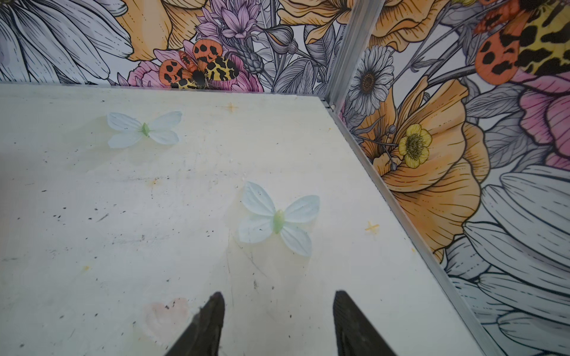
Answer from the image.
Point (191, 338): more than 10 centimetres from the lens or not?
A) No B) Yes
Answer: A)
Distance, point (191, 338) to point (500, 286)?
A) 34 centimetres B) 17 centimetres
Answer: A)
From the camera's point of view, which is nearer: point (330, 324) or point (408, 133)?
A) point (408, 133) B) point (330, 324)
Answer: B)
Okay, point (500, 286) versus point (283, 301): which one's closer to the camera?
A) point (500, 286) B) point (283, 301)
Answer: B)
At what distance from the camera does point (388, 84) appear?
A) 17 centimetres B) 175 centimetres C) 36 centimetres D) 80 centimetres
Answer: C)
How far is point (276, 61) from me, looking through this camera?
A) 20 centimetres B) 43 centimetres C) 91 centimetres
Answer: B)
